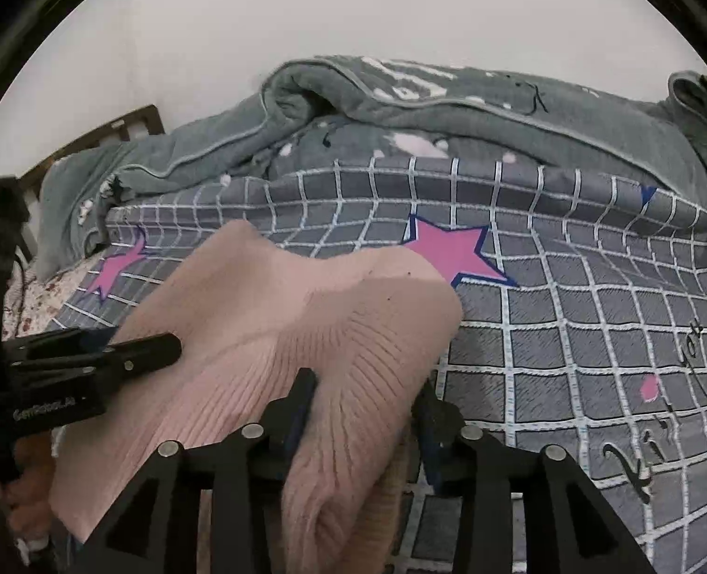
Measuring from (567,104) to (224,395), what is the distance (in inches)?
18.07

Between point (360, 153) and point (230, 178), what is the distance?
0.20m

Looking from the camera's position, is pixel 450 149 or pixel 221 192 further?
pixel 221 192

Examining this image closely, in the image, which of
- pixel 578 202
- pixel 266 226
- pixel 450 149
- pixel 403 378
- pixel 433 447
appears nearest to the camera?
pixel 433 447

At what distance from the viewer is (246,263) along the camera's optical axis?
0.21m

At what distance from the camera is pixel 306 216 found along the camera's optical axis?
0.34m

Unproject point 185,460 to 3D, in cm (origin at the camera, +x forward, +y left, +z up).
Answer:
(6.3, 5.0, -4.9)

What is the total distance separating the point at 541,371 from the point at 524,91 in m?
0.36

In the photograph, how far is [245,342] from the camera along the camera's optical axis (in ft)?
0.50

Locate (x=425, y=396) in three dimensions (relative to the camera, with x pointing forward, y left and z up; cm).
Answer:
(9.8, -2.6, -4.0)

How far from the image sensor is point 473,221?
0.27m

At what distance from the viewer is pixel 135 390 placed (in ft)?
0.39

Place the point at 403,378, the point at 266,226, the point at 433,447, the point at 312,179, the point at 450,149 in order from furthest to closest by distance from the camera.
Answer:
the point at 266,226
the point at 312,179
the point at 450,149
the point at 403,378
the point at 433,447

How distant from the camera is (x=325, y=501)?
65 millimetres

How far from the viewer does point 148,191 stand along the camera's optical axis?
393 millimetres

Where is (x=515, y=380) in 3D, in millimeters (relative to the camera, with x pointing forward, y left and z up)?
(146, -96, -55)

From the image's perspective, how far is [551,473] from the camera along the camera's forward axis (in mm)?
50

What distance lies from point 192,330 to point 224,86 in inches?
35.53

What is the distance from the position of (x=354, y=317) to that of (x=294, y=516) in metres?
0.09

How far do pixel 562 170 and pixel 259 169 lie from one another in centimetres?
36.0

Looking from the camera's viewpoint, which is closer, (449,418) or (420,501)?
(449,418)

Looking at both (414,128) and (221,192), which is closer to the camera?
(414,128)

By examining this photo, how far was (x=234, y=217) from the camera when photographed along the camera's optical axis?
35.5 centimetres
